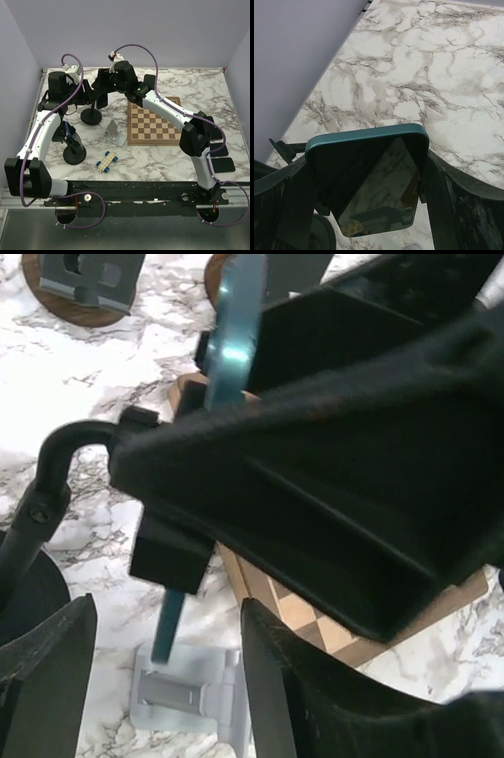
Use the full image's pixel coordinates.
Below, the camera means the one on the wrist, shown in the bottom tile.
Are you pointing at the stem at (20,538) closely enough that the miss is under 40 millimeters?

no

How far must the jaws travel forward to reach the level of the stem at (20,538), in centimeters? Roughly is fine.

Roughly 6 centimeters.

